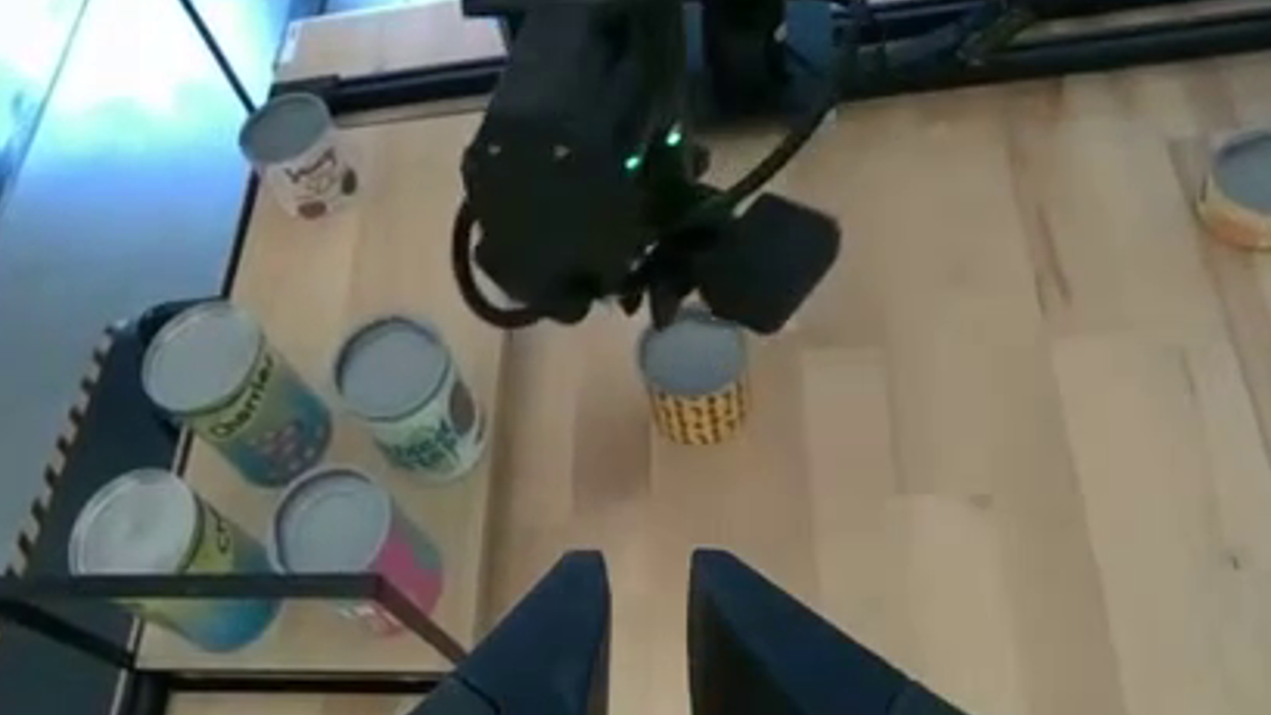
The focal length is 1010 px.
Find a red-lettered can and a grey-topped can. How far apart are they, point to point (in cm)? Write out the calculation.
Red-lettered can: pixel (340, 530), depth: about 48.8 cm
Grey-topped can: pixel (402, 390), depth: about 52.1 cm
Offset in the image plane: about 7.3 cm
Depth offset = 52.1 - 48.8 = 3.3 cm
Total distance = sqrt(offset in the image plane^2 + depth offset^2) = sqrt(7.3^2 + 3.3^2) = 8.0 cm
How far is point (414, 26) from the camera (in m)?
0.824
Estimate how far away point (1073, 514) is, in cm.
53.8
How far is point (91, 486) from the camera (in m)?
1.732
